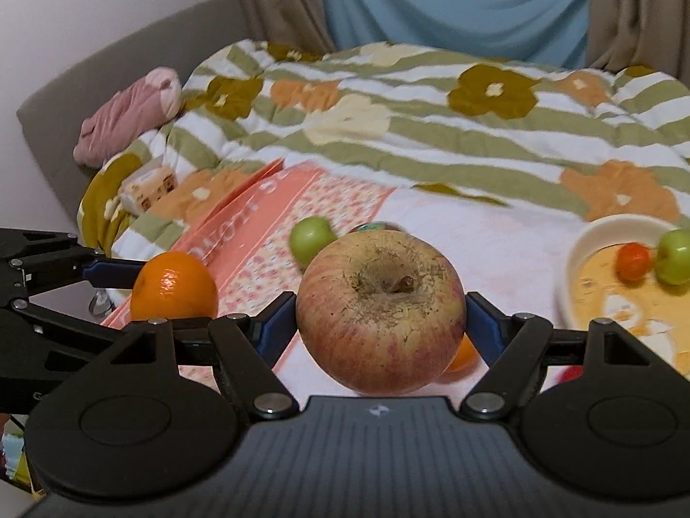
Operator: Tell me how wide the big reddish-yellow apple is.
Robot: About 6.1 centimetres
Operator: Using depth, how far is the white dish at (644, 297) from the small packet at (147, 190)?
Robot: About 94.6 centimetres
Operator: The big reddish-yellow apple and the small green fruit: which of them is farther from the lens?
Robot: The small green fruit
